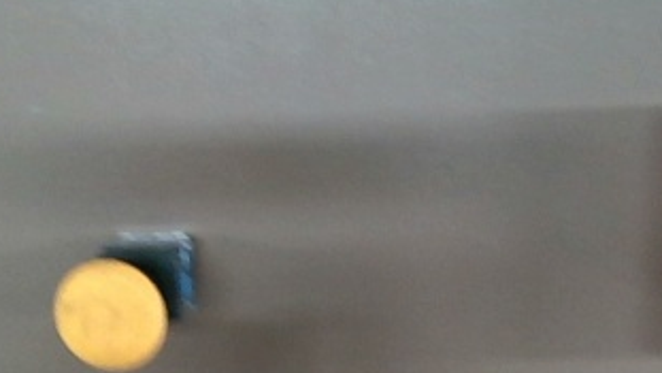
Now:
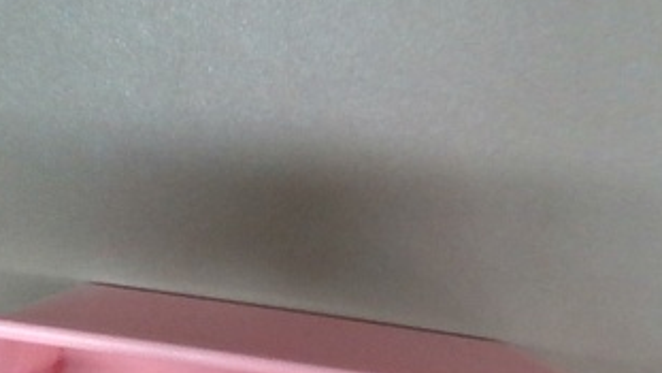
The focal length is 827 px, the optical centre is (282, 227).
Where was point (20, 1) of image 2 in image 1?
out of view
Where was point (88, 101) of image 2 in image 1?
out of view
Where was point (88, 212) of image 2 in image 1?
out of view
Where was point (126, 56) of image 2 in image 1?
out of view
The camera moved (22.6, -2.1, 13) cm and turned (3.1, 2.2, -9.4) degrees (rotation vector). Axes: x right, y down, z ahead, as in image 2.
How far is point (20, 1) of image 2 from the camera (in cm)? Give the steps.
Same point in image 1: out of view, so can't triangulate
Depth ≈ 21.7 cm
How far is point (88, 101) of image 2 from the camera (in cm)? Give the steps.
Same point in image 1: out of view, so can't triangulate
Depth ≈ 22.1 cm
